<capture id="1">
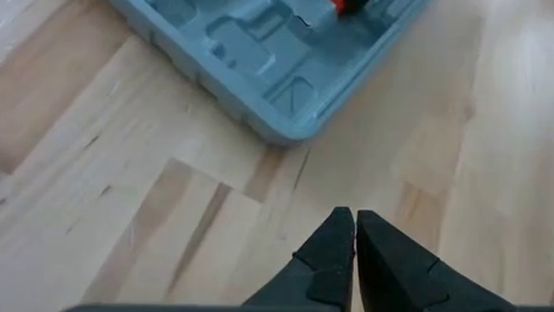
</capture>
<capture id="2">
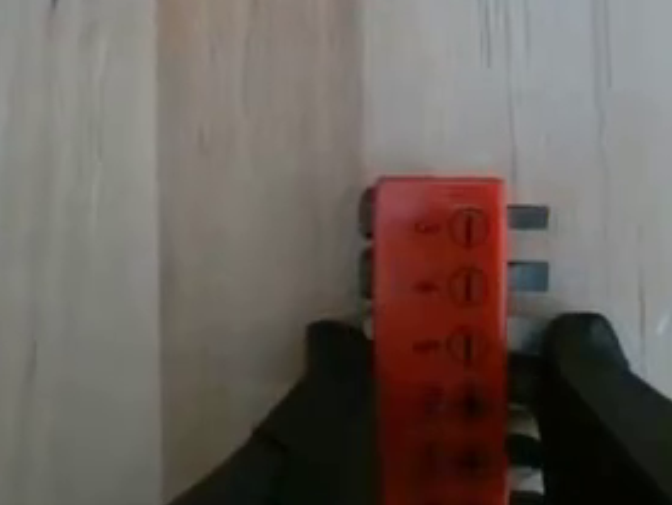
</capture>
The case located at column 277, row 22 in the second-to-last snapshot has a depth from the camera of 20.4cm.
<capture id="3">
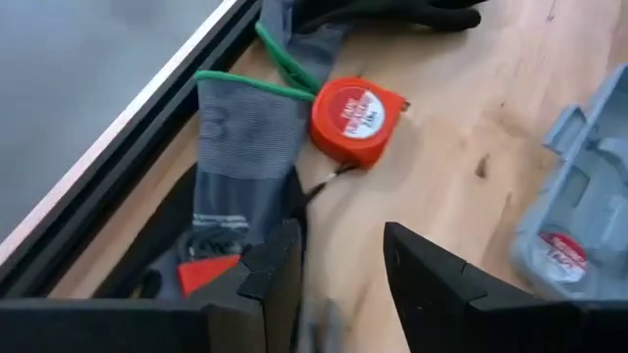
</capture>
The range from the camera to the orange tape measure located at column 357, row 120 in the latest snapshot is 21.6cm.
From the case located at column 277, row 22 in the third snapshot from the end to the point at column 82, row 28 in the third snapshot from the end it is 9.0cm.
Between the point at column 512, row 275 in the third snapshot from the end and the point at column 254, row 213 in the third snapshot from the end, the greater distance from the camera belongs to the point at column 512, row 275 in the third snapshot from the end.
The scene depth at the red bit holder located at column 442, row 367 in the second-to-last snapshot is 9.8cm.
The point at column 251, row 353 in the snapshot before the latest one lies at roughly 10.7cm from the camera.
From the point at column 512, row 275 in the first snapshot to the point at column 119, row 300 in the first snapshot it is 18.9cm.
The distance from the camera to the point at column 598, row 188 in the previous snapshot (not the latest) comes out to 10.4cm.
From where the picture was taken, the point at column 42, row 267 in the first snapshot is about 14.1cm away.
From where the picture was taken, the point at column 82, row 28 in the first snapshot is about 17.7cm away.
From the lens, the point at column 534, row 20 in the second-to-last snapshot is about 10.3cm away.
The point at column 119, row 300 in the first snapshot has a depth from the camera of 14.3cm.
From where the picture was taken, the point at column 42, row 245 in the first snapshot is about 14.3cm away.
